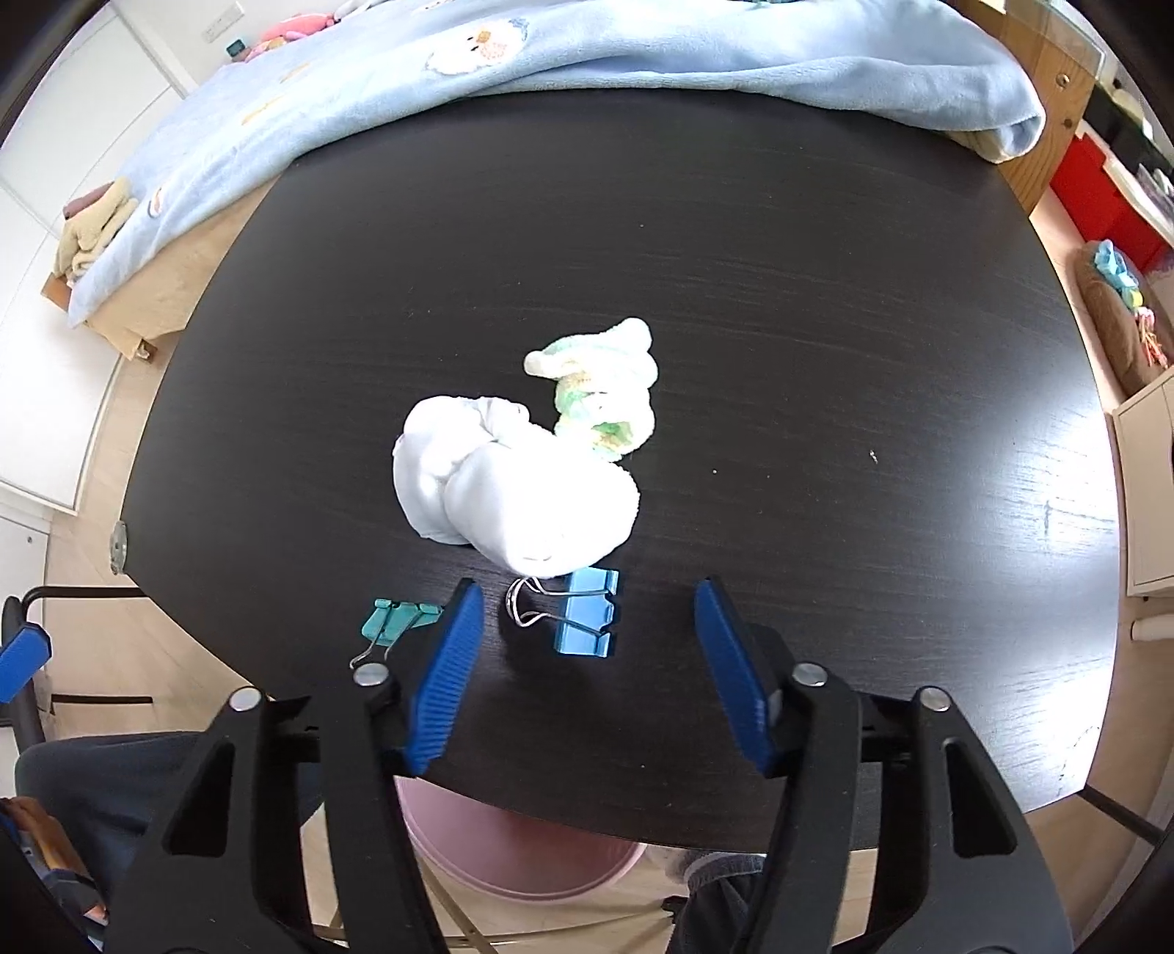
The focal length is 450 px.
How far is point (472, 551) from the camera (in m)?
0.141
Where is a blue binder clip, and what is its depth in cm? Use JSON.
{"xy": [588, 621], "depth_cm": 12.3}
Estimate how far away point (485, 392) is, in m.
0.157
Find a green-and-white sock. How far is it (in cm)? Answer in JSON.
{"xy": [602, 382], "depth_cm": 11.9}
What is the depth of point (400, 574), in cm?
14.3
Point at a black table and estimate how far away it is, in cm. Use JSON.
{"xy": [808, 294], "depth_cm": 14.7}
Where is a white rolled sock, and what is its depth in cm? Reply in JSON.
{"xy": [507, 492], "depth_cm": 10.1}
